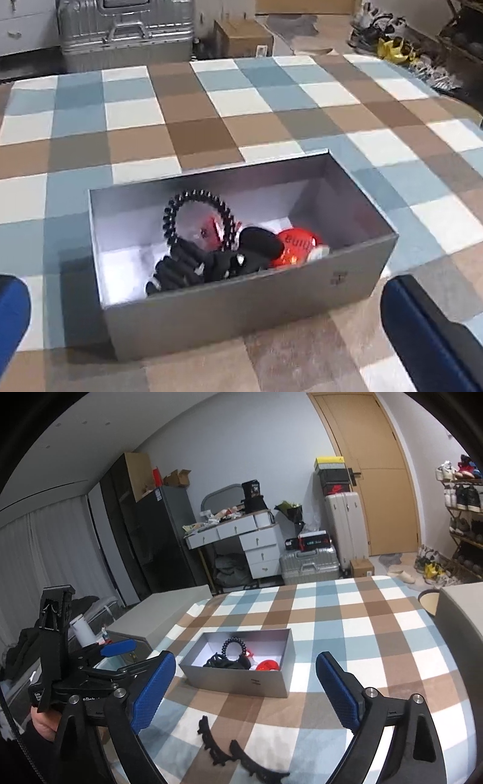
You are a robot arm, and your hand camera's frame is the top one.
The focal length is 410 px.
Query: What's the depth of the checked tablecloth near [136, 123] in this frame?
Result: 442 millimeters
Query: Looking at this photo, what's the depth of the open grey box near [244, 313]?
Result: 238 millimeters
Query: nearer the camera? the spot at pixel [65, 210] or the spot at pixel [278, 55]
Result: the spot at pixel [65, 210]
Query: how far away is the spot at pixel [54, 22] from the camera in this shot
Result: 1407 millimeters
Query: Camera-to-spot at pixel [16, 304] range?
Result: 97 millimeters
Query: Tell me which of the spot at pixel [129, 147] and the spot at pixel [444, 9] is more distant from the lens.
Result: the spot at pixel [444, 9]
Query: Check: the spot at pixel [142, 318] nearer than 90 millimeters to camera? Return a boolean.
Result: false
